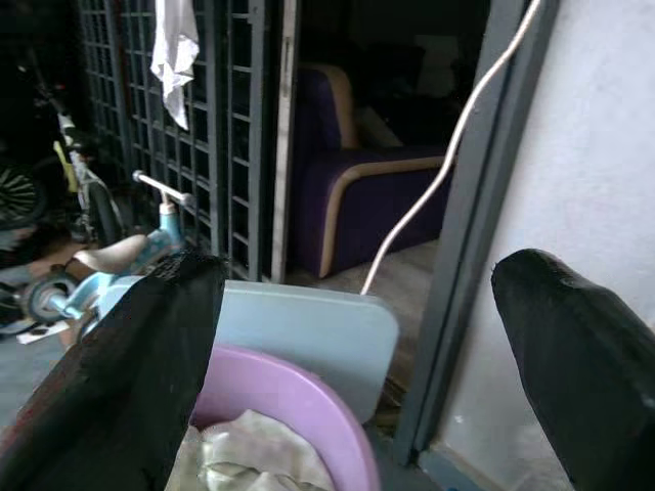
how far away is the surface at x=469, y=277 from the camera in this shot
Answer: 0.764m
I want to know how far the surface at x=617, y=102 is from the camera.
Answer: 0.581m
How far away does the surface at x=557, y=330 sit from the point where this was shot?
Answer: 0.076m
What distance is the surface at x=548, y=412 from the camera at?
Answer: 0.082m
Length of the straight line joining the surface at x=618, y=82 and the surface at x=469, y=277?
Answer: 0.374m
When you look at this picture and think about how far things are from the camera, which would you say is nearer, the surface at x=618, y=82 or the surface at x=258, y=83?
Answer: The surface at x=618, y=82
